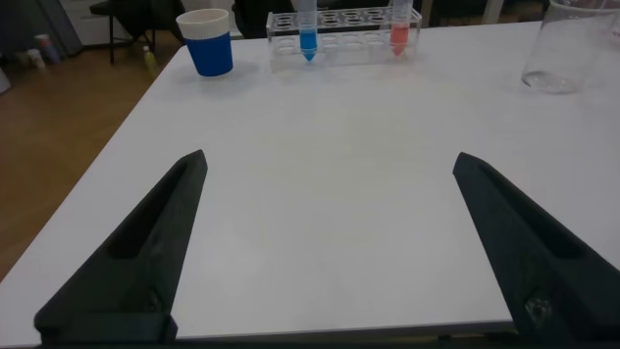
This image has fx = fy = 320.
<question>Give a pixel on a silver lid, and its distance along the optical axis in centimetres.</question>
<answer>not in frame</answer>
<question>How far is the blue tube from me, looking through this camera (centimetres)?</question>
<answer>48.0 centimetres</answer>
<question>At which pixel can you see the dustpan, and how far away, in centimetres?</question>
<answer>can't see any dustpan</answer>
